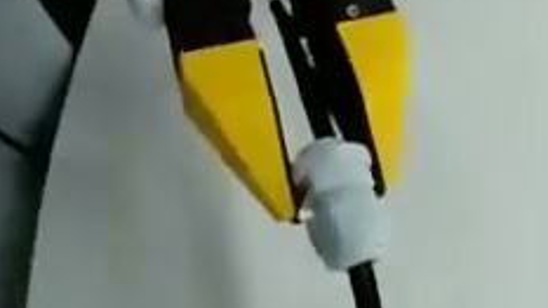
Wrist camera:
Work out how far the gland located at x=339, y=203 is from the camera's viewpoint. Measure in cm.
Around 12.0 cm.
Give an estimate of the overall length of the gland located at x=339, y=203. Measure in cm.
Around 3.2 cm.
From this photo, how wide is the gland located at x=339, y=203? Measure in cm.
Around 1.8 cm.
